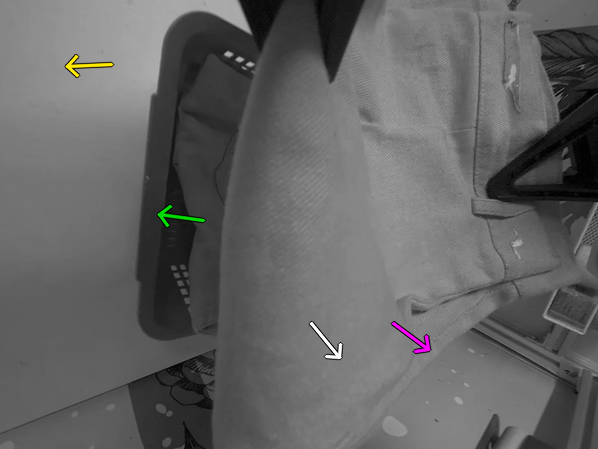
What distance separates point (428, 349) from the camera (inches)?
Roughly 6.5in from the viewpoint.
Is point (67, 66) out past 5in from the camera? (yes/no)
Yes
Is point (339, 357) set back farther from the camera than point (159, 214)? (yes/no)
No
